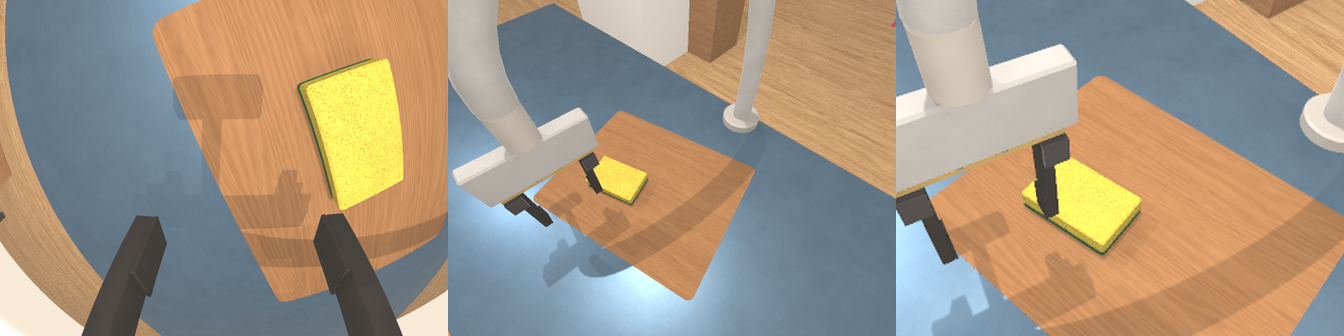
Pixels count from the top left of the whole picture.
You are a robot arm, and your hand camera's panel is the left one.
### Would the gripper still be short of the sponge after advancing 8 centimeters in the direction it points?
[A] Yes
[B] No
[B] No

### Tell me the sideways distance I'd have to cover to line up with the sponge.
[A] 8.5 centimeters to the left
[B] 8.5 centimeters to the right
[B] 8.5 centimeters to the right

### What up/down adjustment of the end effector, in its own frame, centers it on the sponge?
[A] 4.1 centimeters down
[B] 4.1 centimeters up
[B] 4.1 centimeters up

